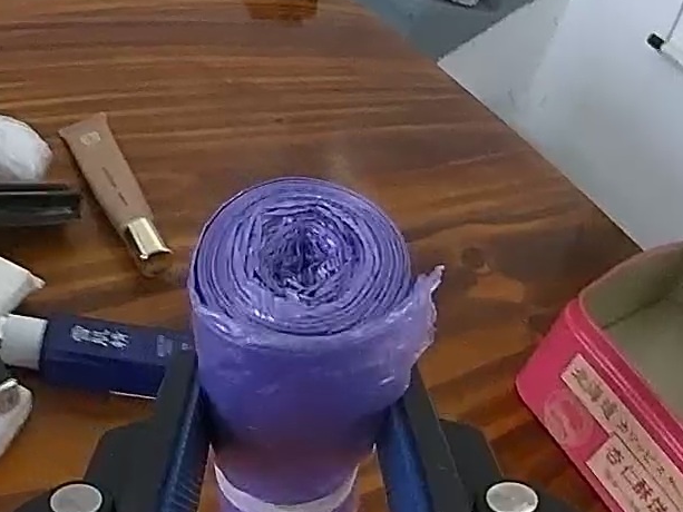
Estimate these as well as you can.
Question: How wide do my fingers need to spread to hold the purple tube at (311, 313)?
Answer: approximately 30 millimeters

Question: Say which is more distant from the camera: the purple tube at (311, 313) or the tan tube at (88, 137).
Answer: the tan tube

